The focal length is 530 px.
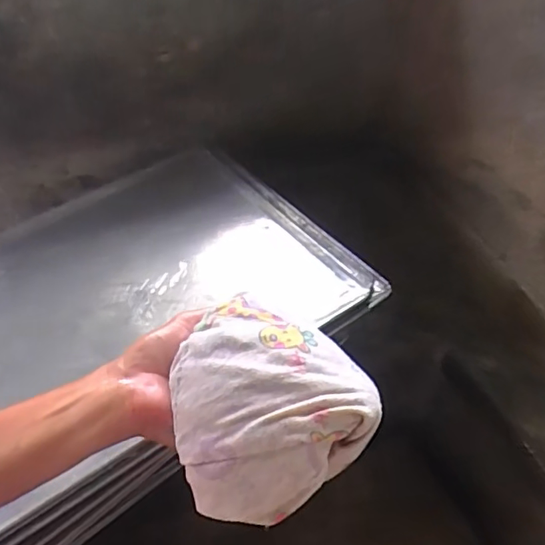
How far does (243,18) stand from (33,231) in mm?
389

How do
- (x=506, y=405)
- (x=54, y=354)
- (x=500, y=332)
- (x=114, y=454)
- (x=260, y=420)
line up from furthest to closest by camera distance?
(x=500, y=332), (x=506, y=405), (x=54, y=354), (x=114, y=454), (x=260, y=420)

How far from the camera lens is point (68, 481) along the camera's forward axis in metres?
0.42

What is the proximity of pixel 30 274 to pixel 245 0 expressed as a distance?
43.3cm

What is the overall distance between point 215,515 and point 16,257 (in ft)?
1.49

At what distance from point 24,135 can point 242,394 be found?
587mm

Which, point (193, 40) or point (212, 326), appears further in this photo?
point (193, 40)

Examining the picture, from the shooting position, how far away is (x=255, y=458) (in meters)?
0.25

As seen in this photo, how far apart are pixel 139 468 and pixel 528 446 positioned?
41.2 centimetres

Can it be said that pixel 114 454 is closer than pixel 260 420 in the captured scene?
No

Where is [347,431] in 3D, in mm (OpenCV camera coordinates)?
(35, 75, 254)

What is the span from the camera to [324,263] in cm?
57.3

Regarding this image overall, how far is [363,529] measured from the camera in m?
0.74

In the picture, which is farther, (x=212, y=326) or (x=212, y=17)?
(x=212, y=17)

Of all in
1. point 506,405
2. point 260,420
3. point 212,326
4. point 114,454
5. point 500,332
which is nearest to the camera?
point 260,420

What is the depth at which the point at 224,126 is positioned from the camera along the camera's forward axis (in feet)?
2.65

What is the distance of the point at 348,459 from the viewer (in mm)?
267

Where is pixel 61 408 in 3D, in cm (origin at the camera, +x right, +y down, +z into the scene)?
(-12.4, 8.0, 30.0)

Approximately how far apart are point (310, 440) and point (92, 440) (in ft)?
0.44

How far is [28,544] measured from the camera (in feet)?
1.35

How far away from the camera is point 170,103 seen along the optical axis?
0.73 meters

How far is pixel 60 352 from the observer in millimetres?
511

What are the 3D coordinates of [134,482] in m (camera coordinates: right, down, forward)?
(-0.122, 0.184, 0.454)
